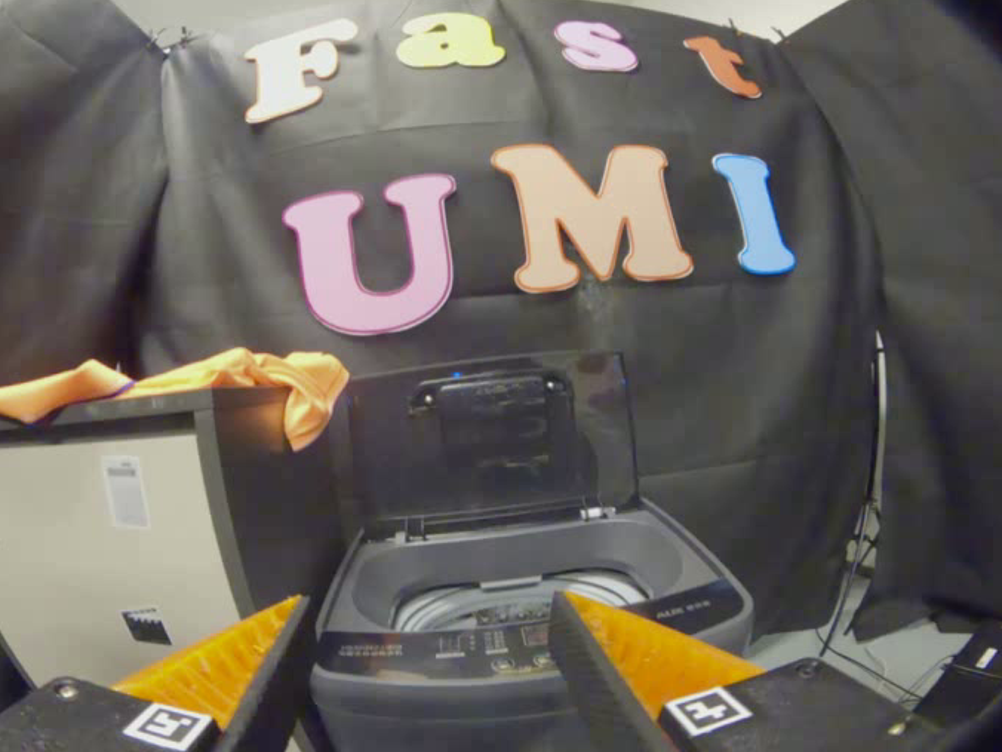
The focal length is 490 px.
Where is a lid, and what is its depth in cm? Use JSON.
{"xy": [492, 438], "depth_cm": 59.7}
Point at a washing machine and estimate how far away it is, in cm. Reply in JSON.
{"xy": [506, 515], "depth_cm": 59.7}
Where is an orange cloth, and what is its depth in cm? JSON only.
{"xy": [309, 371], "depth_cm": 48.2}
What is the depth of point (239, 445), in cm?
32.2
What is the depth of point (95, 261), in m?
0.690
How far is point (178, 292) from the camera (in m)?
0.846
